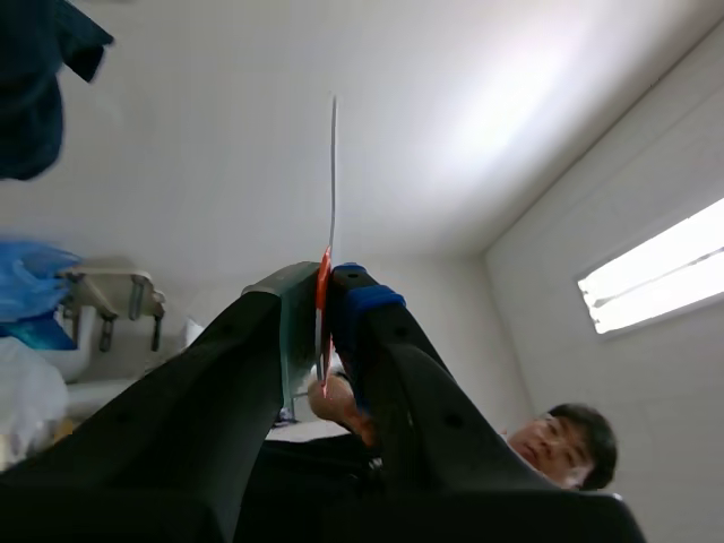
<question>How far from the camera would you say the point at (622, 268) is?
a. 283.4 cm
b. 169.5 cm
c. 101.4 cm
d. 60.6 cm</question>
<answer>b. 169.5 cm</answer>
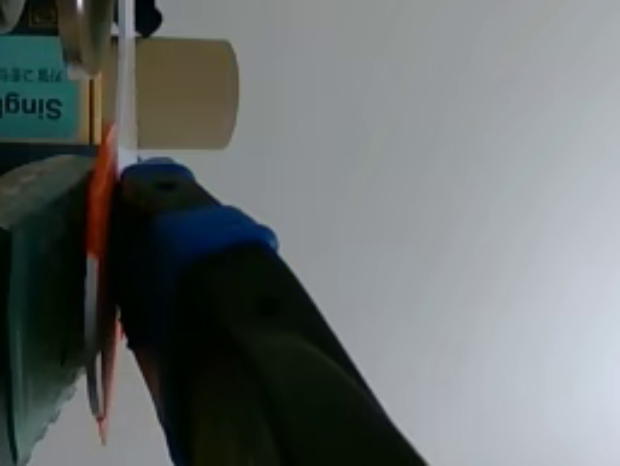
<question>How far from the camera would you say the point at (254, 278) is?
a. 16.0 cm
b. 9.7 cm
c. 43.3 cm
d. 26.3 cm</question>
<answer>b. 9.7 cm</answer>
